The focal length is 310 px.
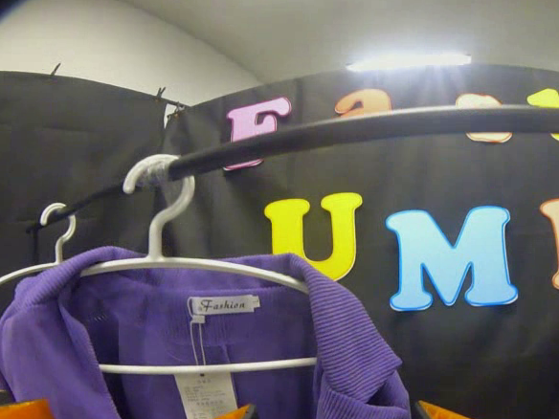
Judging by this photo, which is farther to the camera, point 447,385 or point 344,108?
point 344,108

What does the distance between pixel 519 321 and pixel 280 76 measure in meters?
3.142

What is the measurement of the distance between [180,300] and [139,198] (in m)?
1.170

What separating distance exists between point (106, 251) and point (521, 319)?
0.897 metres

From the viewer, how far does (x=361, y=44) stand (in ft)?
7.830

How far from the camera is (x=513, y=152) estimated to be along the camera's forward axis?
0.734 metres

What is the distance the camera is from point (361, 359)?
200mm

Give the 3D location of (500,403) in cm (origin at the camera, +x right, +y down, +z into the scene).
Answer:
(60.6, 59.3, 52.2)

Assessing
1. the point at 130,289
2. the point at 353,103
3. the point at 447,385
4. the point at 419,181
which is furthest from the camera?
the point at 353,103

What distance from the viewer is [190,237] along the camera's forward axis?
110.4cm

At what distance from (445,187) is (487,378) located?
0.639 m

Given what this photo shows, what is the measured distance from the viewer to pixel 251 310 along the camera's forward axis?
23.8 cm

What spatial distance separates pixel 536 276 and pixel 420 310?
0.354 meters

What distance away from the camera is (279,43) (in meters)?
2.422

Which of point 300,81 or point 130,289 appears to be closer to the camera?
point 130,289

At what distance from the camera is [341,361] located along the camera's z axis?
19.7 centimetres

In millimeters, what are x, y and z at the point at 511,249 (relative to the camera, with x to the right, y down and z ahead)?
(618, 93, 648)

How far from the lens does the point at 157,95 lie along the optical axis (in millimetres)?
1467

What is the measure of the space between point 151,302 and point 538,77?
54.65 inches

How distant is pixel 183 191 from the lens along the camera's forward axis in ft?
0.789

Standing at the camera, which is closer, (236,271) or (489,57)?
(236,271)

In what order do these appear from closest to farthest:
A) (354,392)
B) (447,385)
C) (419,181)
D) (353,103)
(354,392), (447,385), (419,181), (353,103)

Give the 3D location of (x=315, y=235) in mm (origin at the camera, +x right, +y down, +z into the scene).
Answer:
(108, 89, 917)
